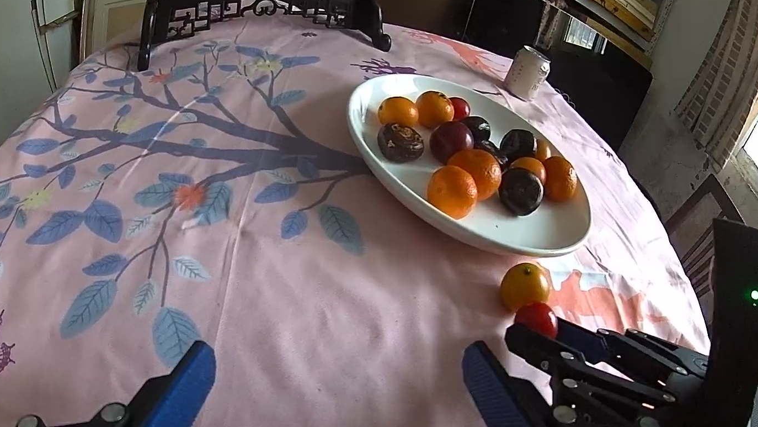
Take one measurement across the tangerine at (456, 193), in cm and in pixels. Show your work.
Actual span ≈ 3.7 cm
Opposite edges: (430, 177), (474, 204)
Span in pixels = √((474 - 430)² + (204 - 177)²) = 52 px
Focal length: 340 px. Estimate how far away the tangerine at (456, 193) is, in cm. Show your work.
Distance from the camera = focal length · actual span / span in pixels = 340 · 3.7 / 52 = 24.2 cm
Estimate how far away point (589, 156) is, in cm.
40.2
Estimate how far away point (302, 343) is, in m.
0.18
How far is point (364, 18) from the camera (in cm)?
48.2
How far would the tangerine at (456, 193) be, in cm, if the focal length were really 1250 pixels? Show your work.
Distance from the camera = focal length · actual span / span in pixels = 1250 · 3.7 / 52 = 88.9 cm
